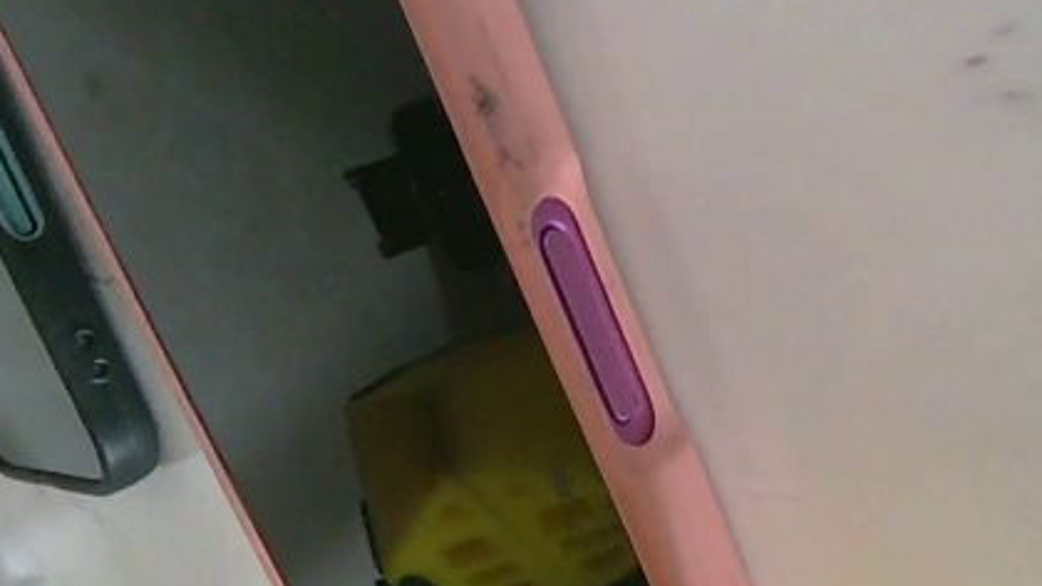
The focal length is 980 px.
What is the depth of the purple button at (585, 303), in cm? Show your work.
Real size ≈ 2.1 cm
Edge pixels: (543, 200), (643, 443)
Size in the image = sqrt((643 - 543)^2 + (443 - 200)^2) = 263 px
Depth = focal length * real size / size in the image = 980 * 2.1 / 263 = 7.8 cm
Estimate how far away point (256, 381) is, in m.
0.115
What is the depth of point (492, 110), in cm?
7.4
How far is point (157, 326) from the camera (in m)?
0.122
